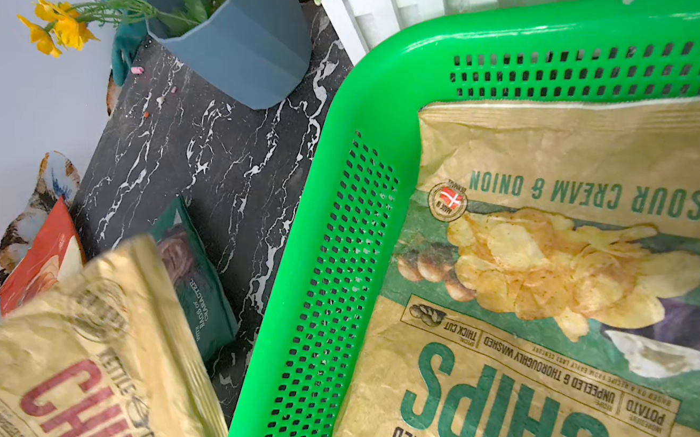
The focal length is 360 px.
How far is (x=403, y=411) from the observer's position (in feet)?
0.748

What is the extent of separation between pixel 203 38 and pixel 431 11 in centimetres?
19.1

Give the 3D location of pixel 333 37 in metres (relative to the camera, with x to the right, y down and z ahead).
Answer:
(-0.021, -0.189, 0.427)

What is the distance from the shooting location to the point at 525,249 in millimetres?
242

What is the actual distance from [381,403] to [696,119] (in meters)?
0.224

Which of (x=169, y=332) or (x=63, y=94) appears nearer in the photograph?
(x=169, y=332)

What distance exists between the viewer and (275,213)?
0.375 metres

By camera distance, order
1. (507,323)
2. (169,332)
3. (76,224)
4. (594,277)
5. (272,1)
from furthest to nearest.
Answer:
(76,224)
(272,1)
(169,332)
(507,323)
(594,277)

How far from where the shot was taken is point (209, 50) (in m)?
0.334

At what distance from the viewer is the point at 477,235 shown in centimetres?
26.2

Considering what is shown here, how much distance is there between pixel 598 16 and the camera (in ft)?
0.667

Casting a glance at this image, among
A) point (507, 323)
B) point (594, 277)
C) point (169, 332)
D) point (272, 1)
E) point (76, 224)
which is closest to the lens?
point (594, 277)

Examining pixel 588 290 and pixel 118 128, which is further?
pixel 118 128

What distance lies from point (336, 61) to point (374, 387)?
1.053 ft

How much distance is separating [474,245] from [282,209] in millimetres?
197

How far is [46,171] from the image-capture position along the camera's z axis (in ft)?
1.856

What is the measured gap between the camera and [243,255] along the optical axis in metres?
0.372

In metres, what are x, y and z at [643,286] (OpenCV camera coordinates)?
(0.152, 0.034, 0.195)

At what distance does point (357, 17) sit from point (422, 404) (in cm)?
29.4

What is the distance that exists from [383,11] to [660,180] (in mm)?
222

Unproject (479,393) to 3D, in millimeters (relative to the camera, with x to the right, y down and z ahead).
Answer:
(79, 102, 219)

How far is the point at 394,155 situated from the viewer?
0.951 ft

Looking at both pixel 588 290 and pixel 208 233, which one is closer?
pixel 588 290
